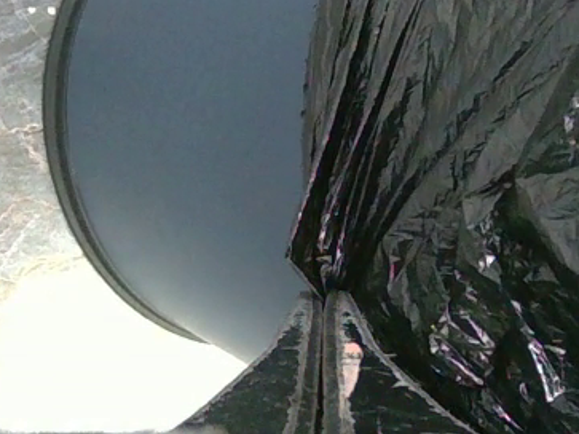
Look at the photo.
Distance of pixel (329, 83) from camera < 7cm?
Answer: no
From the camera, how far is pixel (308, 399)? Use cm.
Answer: About 9.0cm from the camera.
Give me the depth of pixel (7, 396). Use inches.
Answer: Estimated at 11.4in.
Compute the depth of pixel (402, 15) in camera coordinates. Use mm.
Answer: Close to 119mm.
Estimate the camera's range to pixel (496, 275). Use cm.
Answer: It's roughly 10.6cm from the lens.
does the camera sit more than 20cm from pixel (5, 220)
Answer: yes
